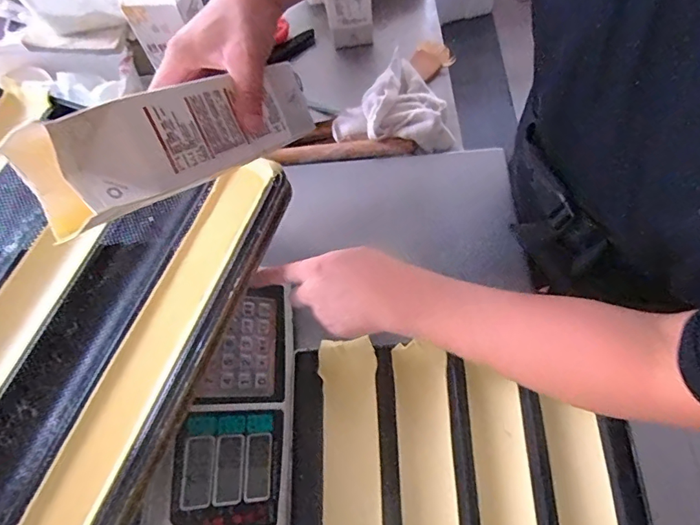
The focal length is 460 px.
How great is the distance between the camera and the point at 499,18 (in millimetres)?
1813

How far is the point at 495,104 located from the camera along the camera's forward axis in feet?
6.35

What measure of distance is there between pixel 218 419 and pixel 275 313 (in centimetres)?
13.9

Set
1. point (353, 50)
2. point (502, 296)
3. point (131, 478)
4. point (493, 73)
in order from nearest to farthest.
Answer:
point (502, 296) → point (131, 478) → point (353, 50) → point (493, 73)

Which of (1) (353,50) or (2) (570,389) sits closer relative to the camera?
(2) (570,389)

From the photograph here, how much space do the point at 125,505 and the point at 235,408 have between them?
14.2 cm

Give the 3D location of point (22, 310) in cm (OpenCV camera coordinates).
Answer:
(-33.1, 4.9, 51.4)

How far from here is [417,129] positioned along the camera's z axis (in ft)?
2.29

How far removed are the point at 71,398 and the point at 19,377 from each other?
5.7 centimetres

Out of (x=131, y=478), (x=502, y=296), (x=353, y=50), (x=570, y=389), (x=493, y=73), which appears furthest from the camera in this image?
(x=493, y=73)

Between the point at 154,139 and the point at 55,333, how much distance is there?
0.879 ft

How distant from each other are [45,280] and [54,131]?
268 millimetres

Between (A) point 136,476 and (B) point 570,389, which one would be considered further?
(A) point 136,476

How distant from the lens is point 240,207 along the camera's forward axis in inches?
21.25

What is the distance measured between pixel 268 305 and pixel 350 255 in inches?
7.16

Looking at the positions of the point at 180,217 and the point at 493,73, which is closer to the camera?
the point at 180,217

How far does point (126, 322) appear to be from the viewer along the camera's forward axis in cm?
49.9

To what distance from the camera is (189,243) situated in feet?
1.72

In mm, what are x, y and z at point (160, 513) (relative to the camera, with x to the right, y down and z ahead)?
(-185, 250, 480)

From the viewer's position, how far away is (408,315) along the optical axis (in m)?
0.42

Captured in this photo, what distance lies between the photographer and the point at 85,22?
70.1 cm

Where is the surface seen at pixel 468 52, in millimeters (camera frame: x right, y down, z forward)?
(520, -915, 1944)

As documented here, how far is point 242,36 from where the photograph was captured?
1.341ft
